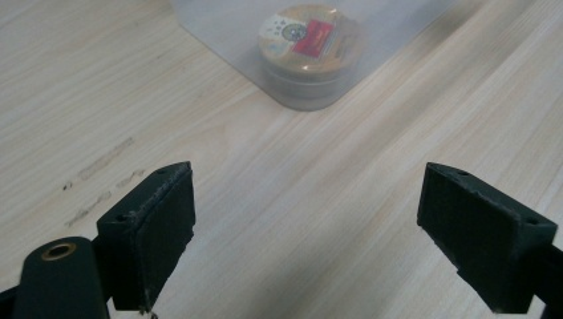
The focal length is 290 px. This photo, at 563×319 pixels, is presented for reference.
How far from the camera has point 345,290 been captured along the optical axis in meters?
0.145

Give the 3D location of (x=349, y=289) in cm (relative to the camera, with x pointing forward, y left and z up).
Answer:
(14.5, -3.4, -6.5)

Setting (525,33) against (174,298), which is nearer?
(174,298)

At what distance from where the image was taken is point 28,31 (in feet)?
0.841

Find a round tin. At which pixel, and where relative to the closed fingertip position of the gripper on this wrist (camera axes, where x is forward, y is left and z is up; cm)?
(310,51), offset (7.6, -0.9, 7.9)

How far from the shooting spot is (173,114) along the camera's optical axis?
20.2 centimetres

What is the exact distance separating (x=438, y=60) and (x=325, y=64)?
9.6cm

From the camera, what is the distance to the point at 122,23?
0.256 metres

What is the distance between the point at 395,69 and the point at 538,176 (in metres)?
0.111

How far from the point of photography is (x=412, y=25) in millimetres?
235

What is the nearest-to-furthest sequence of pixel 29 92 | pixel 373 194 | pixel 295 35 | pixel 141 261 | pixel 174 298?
1. pixel 141 261
2. pixel 174 298
3. pixel 373 194
4. pixel 295 35
5. pixel 29 92

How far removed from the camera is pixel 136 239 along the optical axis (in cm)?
6.4

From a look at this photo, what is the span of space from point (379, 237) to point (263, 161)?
0.080 meters

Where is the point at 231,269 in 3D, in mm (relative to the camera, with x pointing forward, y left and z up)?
(152, 26, -58)

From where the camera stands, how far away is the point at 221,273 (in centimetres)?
15.1

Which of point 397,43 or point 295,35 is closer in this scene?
point 295,35

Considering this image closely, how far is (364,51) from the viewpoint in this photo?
224 mm
